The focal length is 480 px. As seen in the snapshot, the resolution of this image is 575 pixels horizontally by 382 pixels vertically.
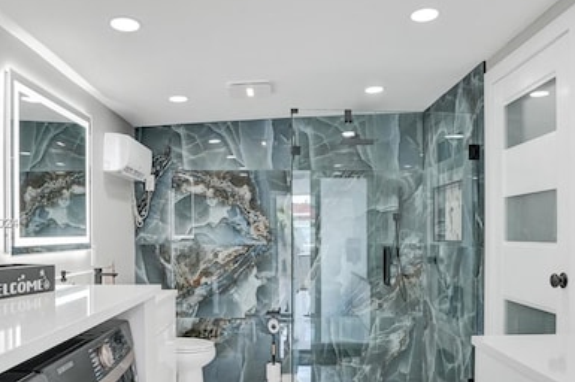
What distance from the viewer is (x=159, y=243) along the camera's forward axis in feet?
13.6

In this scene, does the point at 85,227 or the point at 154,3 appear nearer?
the point at 154,3

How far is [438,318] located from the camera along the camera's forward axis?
314 cm

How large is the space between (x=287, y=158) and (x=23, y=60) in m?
2.12

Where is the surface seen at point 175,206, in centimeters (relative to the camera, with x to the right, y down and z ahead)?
(-95, 14, 416)

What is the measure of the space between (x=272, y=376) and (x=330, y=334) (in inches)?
37.5

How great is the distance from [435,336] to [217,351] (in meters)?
1.83

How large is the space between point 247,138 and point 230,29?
186cm

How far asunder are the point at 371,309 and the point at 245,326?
1.34 metres

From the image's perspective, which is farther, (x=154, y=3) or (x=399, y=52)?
(x=399, y=52)

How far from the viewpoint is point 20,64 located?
246cm

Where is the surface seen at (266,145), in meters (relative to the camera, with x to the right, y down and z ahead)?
(-0.17, -0.38, 4.14)

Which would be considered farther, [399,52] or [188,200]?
[188,200]

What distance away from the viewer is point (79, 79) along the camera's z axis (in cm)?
306

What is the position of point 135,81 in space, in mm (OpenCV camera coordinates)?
(-931, -665, 3050)

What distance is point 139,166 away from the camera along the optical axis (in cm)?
377

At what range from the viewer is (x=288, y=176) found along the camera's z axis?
13.5 feet

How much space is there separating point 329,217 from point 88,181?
5.29 feet

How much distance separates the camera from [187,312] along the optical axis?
4045 mm

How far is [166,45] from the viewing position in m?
2.51

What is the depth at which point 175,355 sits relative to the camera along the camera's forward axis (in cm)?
328

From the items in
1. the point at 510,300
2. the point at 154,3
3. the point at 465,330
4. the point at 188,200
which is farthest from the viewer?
the point at 188,200

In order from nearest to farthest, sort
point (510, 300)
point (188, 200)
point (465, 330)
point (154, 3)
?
point (154, 3), point (510, 300), point (465, 330), point (188, 200)
